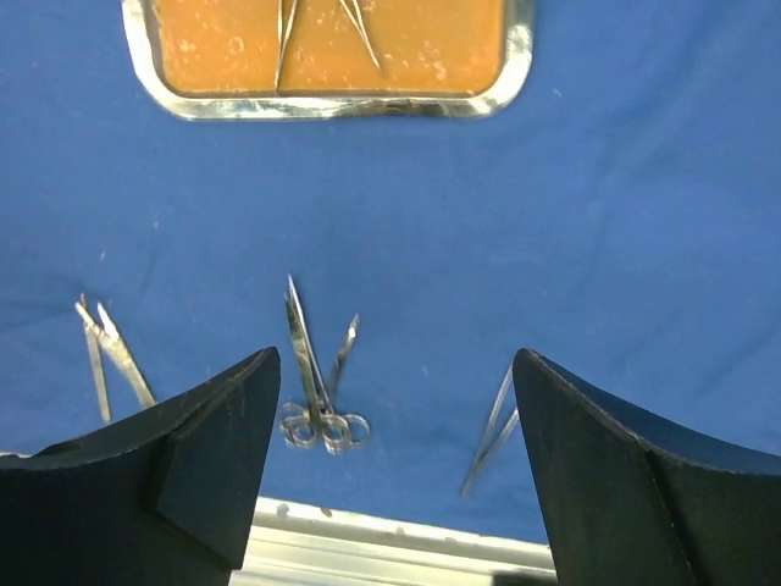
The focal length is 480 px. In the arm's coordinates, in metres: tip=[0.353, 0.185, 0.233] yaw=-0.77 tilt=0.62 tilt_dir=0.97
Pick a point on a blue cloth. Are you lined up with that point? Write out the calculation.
Blue cloth: pixel (594, 225)
Spot straight below the gripper: (432, 249)
Offset right in the picture ≈ 0.112 m
Offset up in the picture ≈ 0.019 m
Picture right, in the arm's axes = (cos(yaw), sin(yaw)) = (cos(-0.77), sin(-0.77)) = (0.718, -0.696)
Picture up, in the arm's axes = (-sin(yaw), cos(yaw)) = (0.696, 0.718)
Move = offset right * picture right + offset up * picture up = 0.112 * (0.718, -0.696) + 0.019 * (0.696, 0.718) = (0.094, -0.064) m
Goal = tip + move = (0.353, 0.185) + (0.094, -0.064) = (0.447, 0.121) m
Length of the move = sqrt(0.094^2 + (-0.064)^2) = 0.114 m
Lined up (within 0.02 m)? 0.114 >= 0.02, so no
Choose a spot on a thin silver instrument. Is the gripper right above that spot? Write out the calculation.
Thin silver instrument: pixel (486, 451)
Spot straight below the gripper: (432, 249)
Offset right in the picture ≈ 0.048 m
Offset up in the picture ≈ -0.170 m
Picture right, in the arm's axes = (cos(yaw), sin(yaw)) = (cos(-0.77), sin(-0.77)) = (0.718, -0.696)
Picture up, in the arm's axes = (-sin(yaw), cos(yaw)) = (0.696, 0.718)
Move = offset right * picture right + offset up * picture up = 0.048 * (0.718, -0.696) + (-0.170) * (0.696, 0.718) = (-0.084, -0.155) m
Goal = tip + move = (0.353, 0.185) + (-0.084, -0.155) = (0.269, 0.030) m
Length of the move = sqrt((-0.084)^2 + (-0.155)^2) = 0.176 m
Lined up (within 0.02 m)? 0.176 >= 0.02, so no
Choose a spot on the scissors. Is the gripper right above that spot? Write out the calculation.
Scissors: pixel (313, 421)
Spot straight below the gripper: (432, 249)
Offset right in the picture ≈ -0.098 m
Offset up in the picture ≈ -0.150 m
Picture right, in the arm's axes = (cos(yaw), sin(yaw)) = (cos(-0.77), sin(-0.77)) = (0.718, -0.696)
Picture up, in the arm's axes = (-sin(yaw), cos(yaw)) = (0.696, 0.718)
Move = offset right * picture right + offset up * picture up = -0.098 * (0.718, -0.696) + (-0.150) * (0.696, 0.718) = (-0.175, -0.039) m
Goal = tip + move = (0.353, 0.185) + (-0.175, -0.039) = (0.178, 0.146) m
Length of the move = sqrt((-0.175)^2 + (-0.039)^2) = 0.179 m
Lined up (within 0.02 m)? 0.179 >= 0.02, so no
